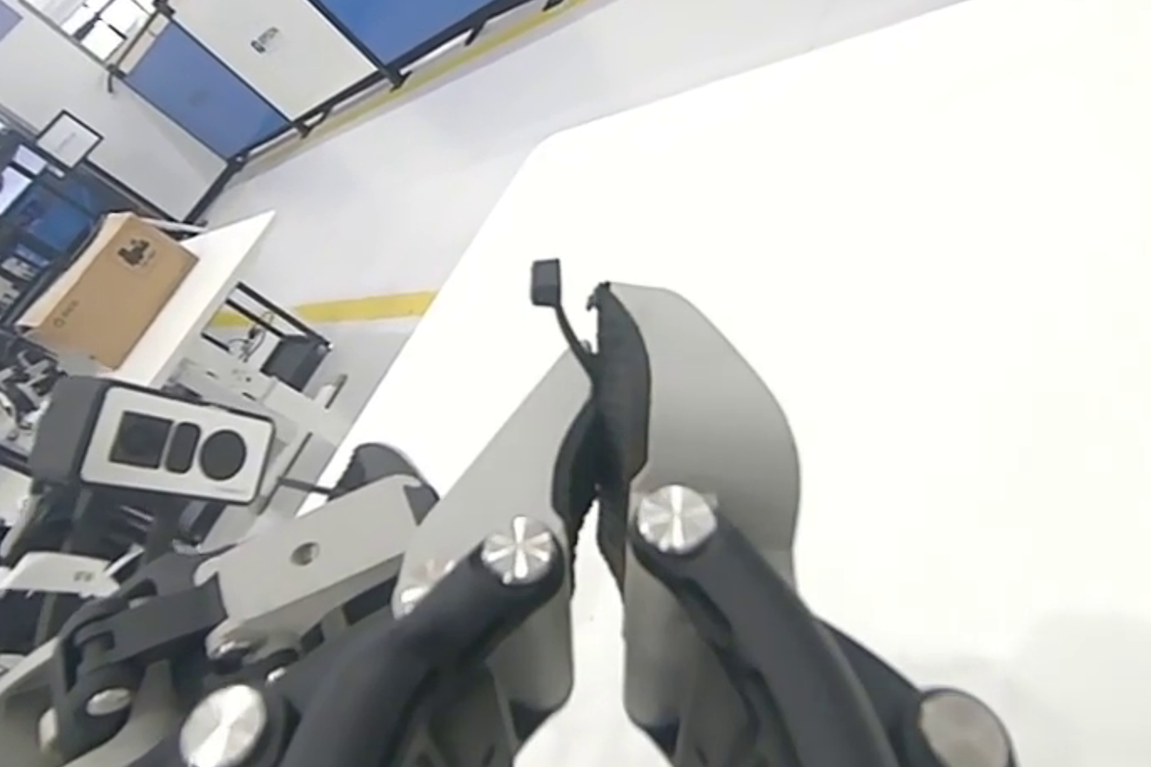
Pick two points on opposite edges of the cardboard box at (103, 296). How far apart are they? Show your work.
Real size ≈ 31.4 cm
Endpoints: (60, 355), (157, 225)
Size in the image = sqrt((157 - 60)^2 + (355 - 225)^2) = 162 px
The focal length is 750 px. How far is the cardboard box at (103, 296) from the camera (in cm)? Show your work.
Depth = focal length * real size / size in the image = 750 * 31.4 / 162 = 145.4 cm
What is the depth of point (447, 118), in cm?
320.7
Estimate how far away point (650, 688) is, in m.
0.092
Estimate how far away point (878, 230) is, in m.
0.375
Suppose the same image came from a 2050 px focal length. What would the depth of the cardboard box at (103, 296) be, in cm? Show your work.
Depth = focal length * real size / size in the image = 2050 * 31.4 / 162 = 397.3 cm
